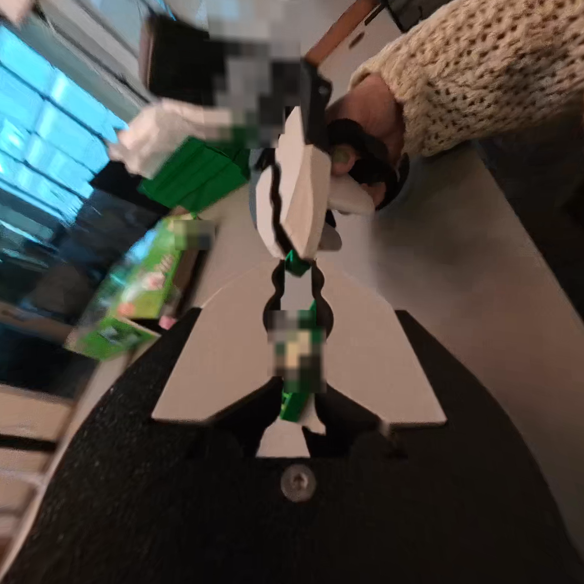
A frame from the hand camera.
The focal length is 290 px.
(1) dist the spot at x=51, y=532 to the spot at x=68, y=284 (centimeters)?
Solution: Best guess: 363 cm.
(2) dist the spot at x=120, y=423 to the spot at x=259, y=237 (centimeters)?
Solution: Best guess: 36 cm.
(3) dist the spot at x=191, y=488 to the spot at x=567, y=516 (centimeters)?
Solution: Best guess: 15 cm.
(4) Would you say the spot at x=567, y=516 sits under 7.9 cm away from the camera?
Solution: No.
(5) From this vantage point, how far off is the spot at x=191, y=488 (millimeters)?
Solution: 50 mm.
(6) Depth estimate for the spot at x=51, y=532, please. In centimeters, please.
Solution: I'd estimate 5 cm.
